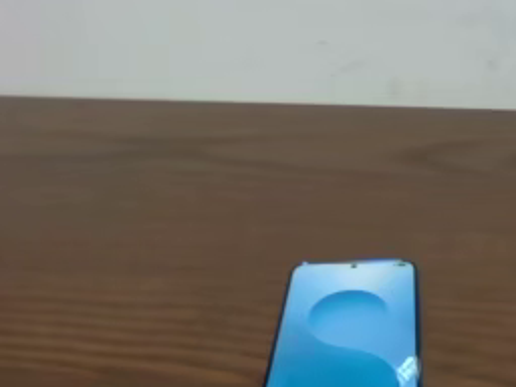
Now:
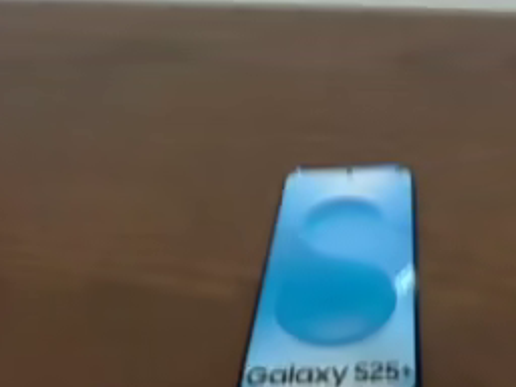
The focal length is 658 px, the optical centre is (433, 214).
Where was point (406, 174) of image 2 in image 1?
[409, 267]
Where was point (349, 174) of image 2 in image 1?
[353, 267]
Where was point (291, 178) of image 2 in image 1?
[297, 270]
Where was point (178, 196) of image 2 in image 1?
[187, 288]
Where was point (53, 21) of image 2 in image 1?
[73, 119]
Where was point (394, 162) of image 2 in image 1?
[396, 256]
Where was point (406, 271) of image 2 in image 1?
[409, 363]
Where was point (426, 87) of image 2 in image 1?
[428, 183]
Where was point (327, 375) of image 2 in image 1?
out of view
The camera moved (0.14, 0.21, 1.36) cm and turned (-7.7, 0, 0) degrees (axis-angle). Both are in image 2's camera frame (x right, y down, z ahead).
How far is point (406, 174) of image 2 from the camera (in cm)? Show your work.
Match in image 1: (409, 267)
Lens distortion: small
Without the rotation = (409, 267) rotated by (7.7, 0, 0) degrees = (409, 178)
Disparity in y = 178 - 174 = 4 px, too small to triangulate
Estimated depth ≈ 37.7 cm
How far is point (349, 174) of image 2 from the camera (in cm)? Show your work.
Match in image 1: (353, 267)
Lens distortion: small
Without the rotation = (353, 267) rotated by (7.7, 0, 0) degrees = (353, 178)
Disparity in x = 353 - 349 = 4 px, too small to triangulate
Estimated depth ≈ 37.7 cm
